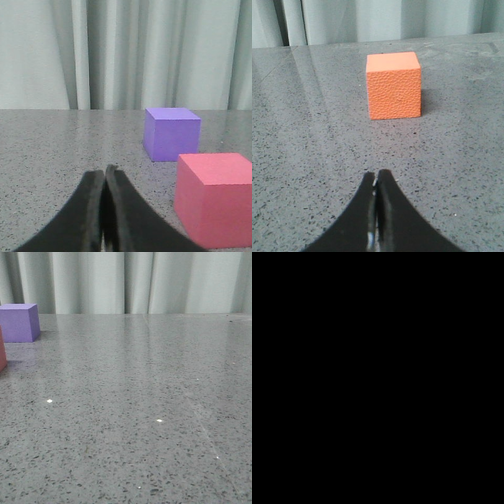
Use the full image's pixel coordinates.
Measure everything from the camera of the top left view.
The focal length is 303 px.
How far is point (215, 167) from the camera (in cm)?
26.1
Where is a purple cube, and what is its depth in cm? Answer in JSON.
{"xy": [171, 132], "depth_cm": 39.8}
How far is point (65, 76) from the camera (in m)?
0.658
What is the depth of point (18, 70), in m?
0.633
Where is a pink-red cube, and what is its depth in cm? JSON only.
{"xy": [223, 198], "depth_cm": 23.6}
